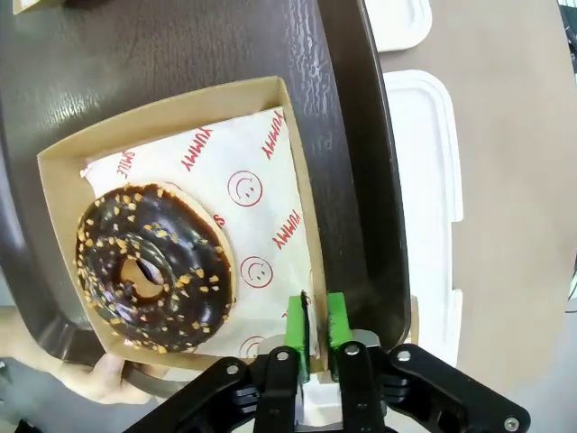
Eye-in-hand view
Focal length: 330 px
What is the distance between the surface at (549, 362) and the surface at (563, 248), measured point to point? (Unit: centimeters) 25.5 centimeters.
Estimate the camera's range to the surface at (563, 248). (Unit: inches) 14.9 inches.
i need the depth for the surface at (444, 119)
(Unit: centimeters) 32.2 centimeters.
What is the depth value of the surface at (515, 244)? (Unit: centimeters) 38.4 centimeters.
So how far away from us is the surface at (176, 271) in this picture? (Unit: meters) 0.141 meters.
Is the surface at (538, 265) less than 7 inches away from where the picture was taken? No.
